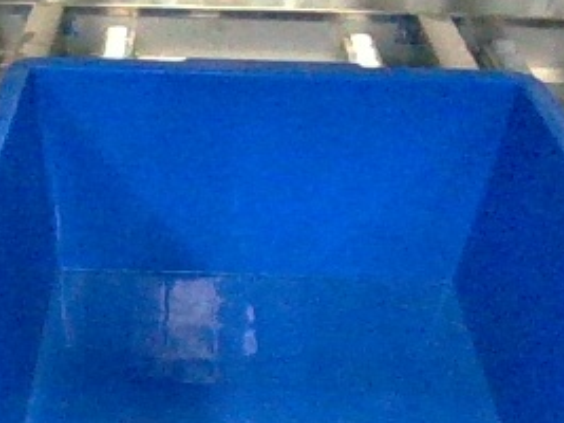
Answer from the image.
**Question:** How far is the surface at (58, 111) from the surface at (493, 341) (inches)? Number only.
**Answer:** 14.1

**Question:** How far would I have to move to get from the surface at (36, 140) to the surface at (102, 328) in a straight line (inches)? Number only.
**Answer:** 5.8

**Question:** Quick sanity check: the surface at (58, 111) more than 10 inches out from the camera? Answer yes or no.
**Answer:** yes

